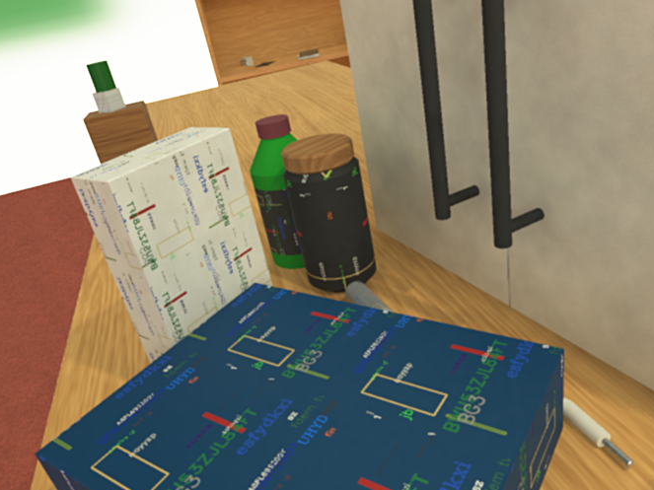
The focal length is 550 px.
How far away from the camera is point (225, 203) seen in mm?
367

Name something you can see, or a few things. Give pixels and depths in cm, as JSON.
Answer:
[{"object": "box", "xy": [318, 436], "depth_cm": 25.1}, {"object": "block", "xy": [119, 130], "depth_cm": 74.1}, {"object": "cylinder", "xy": [101, 76], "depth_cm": 72.2}]

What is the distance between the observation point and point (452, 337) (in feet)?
0.969

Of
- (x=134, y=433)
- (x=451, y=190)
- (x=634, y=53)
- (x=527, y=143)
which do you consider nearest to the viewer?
(x=634, y=53)

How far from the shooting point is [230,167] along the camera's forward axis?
1.201ft

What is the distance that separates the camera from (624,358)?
316 millimetres

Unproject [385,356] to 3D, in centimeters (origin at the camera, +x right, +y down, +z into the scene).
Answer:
(3.1, 6.0, 29.2)

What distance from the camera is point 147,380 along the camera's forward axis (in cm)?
31.4

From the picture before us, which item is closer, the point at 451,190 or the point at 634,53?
the point at 634,53

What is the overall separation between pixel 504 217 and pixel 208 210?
0.185 metres

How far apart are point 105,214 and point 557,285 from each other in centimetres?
28.0

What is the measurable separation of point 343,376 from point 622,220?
0.550 feet

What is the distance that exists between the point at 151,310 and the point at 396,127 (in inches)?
9.65

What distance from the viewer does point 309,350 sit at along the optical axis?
0.310 meters

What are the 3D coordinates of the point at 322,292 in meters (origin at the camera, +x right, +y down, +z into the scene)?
(-0.004, 0.041, 0.475)

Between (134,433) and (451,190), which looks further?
(451,190)

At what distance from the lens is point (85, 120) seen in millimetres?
727

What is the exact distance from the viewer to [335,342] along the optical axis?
0.312 meters
